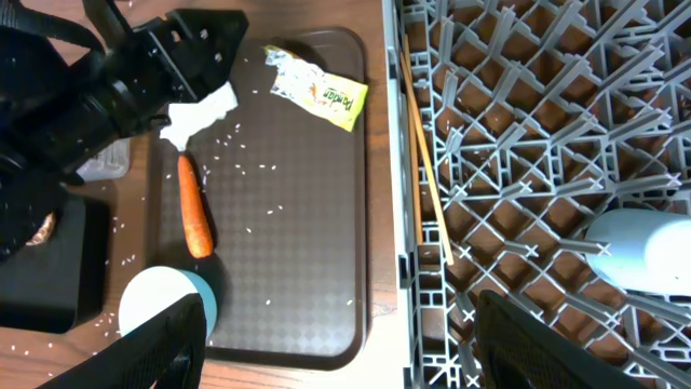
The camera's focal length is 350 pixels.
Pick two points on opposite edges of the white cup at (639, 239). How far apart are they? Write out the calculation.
True size ≈ 6.8 cm
Endpoints: (636, 291), (641, 210)
Apparent size = √((641 - 636)² + (291 - 210)²) = 81 px
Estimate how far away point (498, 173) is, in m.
0.370
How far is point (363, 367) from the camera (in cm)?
39.6
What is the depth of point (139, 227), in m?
0.486
